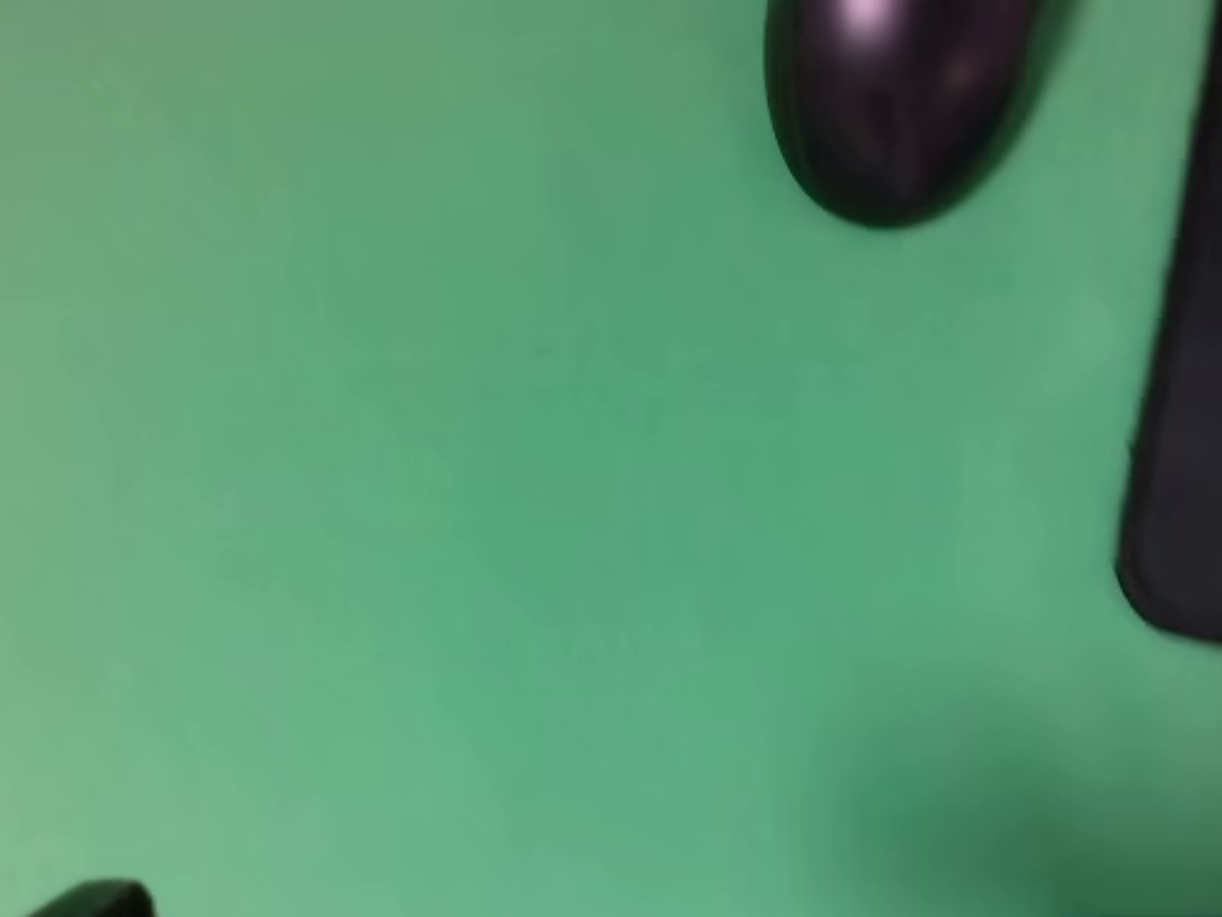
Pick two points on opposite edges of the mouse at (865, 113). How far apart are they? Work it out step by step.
Real size ≈ 4.9 cm
Opposite edges: (771, 113), (1012, 113)
Apparent size = 1012 - 771 = 241 px
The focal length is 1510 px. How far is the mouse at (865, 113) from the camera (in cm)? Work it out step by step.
Depth = focal length * real size / apparent size = 1510 * 4.9 / 241 = 30.7 cm
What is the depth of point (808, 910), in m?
0.330
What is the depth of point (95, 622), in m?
0.326
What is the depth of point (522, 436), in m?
0.325
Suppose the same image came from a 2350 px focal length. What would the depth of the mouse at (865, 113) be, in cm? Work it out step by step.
Depth = focal length * real size / apparent size = 2350 * 4.9 / 241 = 47.8 cm
